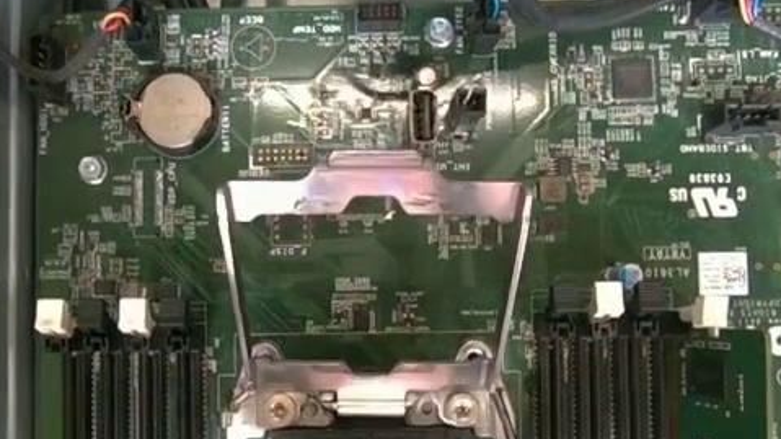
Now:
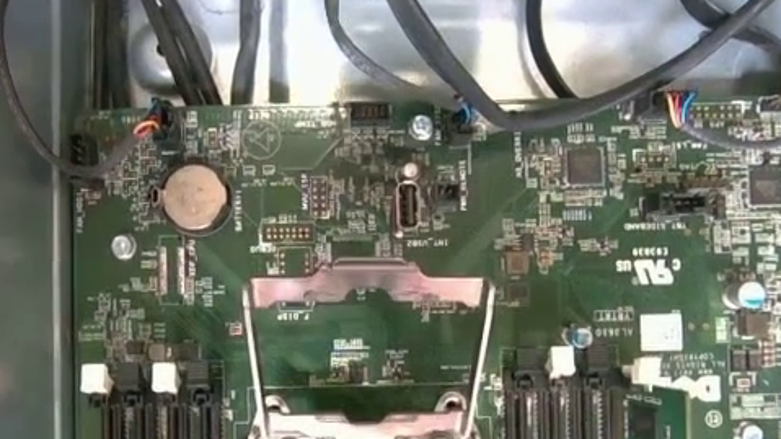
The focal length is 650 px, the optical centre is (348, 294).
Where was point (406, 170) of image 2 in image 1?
[422, 76]
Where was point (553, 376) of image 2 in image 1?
[597, 317]
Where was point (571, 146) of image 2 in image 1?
[616, 54]
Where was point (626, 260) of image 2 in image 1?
[682, 188]
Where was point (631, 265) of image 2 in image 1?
[688, 194]
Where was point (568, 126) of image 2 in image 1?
[612, 31]
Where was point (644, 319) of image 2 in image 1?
[703, 257]
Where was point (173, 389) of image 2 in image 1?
[143, 329]
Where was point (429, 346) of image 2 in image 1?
[448, 288]
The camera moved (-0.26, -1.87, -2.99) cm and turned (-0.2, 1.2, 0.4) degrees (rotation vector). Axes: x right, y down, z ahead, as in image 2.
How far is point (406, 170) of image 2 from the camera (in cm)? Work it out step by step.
Match in image 1: (422, 76)
Lens distortion: small
Corrected for the turn = (422, 76) rotated by (0.2, -1.2, -0.4) degrees = (407, 73)
Parallax in y = 73 - 170 = -97 px
Pixels from centre = 73 - 294 = -221 px
Depth = (focal length * move down - pixels from centre * move ahead) / parallax = (650 * (-1.87) - (-221) * (-2.99)) / (-97) = (-1215.5 - 660.79) / (-97) = -1876.29 / (-97) = 19.3 cm
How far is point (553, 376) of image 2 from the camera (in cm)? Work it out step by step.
Match in image 1: (597, 317)
Lens distortion: small
Corrected for the turn = (597, 317) rotated by (0.2, -1.2, -0.4) degrees = (582, 313)
Parallax in y = 313 - 376 = -63 px
Pixels from centre = 313 - 294 = 19 px
Depth = (focal length * move down - pixels from centre * move ahead) / parallax = (650 * (-1.87) - 19 * (-2.99)) / (-63) = (-1215.5 - (-56.81)) / (-63) = -1158.69 / (-63) = 18.4 cm
